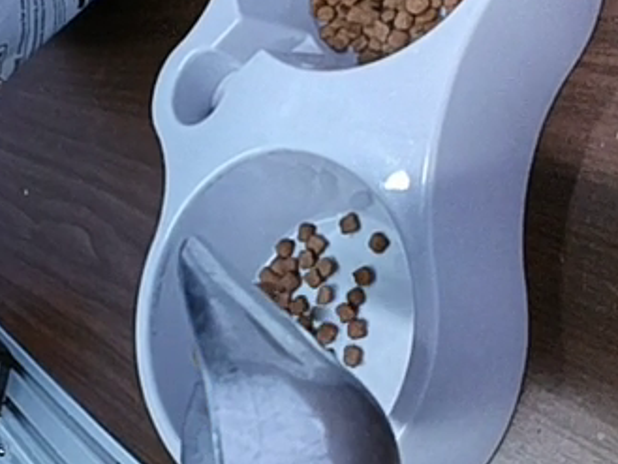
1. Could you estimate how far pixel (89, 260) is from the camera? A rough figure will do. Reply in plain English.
The distance between the lens and pixel (89, 260) is 37 centimetres.
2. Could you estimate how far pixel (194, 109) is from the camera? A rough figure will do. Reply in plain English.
The distance between the lens and pixel (194, 109) is 27 centimetres.
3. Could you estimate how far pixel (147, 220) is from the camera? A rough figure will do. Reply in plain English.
The distance between the lens and pixel (147, 220) is 34 centimetres.
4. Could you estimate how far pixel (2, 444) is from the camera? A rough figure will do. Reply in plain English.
The distance between the lens and pixel (2, 444) is 40 centimetres.
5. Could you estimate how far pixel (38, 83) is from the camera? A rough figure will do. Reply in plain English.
The distance between the lens and pixel (38, 83) is 46 centimetres.
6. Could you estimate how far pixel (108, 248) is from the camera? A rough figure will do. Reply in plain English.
The distance between the lens and pixel (108, 248) is 36 centimetres.
